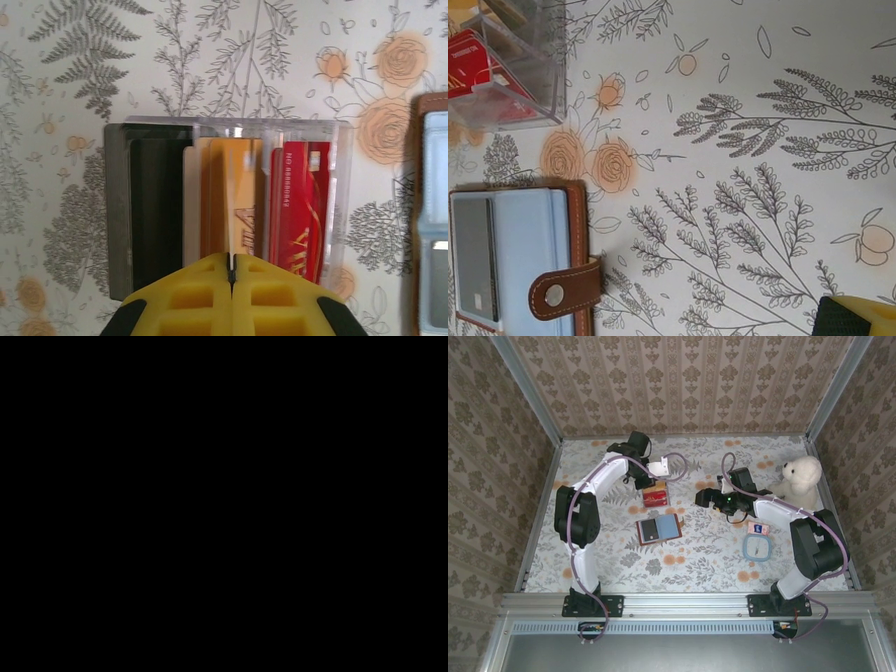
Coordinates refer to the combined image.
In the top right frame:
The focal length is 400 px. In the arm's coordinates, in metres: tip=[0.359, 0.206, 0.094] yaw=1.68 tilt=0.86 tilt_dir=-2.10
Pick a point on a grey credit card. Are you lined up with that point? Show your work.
Grey credit card: at (474, 258)
Going straight down, the gripper lands at: (764, 261)
Error right in the picture: about -0.210 m
Error up in the picture: about -0.022 m
Picture right, in the arm's axes = (cos(yaw), sin(yaw)) = (cos(1.68), sin(1.68)) = (-0.109, 0.994)
Picture up, in the arm's axes = (-sin(yaw), cos(yaw)) = (-0.994, -0.109)
Move = error right * picture right + error up * picture up = -0.210 * (-0.109, 0.994) + (-0.022) * (-0.994, -0.109) = (0.045, -0.206) m
Goal = tip + move = (0.359, 0.206) + (0.045, -0.206) = (0.404, 0.000) m
Distance to move = sqrt(0.045^2 + (-0.206)^2) = 0.211 m
Lined up (within 0.02 m)? 0.211 >= 0.02, so no
